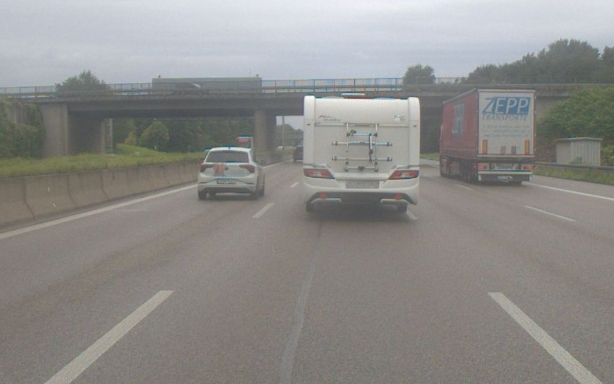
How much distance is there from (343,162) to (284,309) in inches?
435

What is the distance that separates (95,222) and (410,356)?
1452cm

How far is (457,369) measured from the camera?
7.45 meters

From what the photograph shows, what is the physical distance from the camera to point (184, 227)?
2057 cm

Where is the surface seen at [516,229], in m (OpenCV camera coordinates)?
(4.03, 0.69, 20.46)

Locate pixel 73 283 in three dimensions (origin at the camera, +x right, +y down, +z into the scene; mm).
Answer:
(-2575, 956, 12043)

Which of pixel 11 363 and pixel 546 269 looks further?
pixel 546 269

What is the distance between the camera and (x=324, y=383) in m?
7.06

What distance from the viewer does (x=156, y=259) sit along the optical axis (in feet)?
48.1

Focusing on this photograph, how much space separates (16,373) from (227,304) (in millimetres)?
3401

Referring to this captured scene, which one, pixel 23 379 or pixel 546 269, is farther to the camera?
pixel 546 269

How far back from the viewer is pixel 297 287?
1200 cm

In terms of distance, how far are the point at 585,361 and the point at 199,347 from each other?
2896 millimetres

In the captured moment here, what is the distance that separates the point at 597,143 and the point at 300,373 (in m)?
72.5

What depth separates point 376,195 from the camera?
20992 mm

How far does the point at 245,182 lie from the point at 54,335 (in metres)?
20.1

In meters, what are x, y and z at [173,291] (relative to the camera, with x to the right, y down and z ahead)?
(-1.40, 0.99, 11.40)

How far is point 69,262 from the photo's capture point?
1412cm

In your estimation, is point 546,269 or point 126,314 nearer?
point 126,314

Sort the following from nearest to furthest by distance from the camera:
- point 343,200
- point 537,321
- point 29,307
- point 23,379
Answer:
point 23,379 < point 537,321 < point 29,307 < point 343,200

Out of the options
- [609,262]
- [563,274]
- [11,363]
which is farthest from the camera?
[609,262]

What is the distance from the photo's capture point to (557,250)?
54.1 feet

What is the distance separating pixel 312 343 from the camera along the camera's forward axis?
842 centimetres
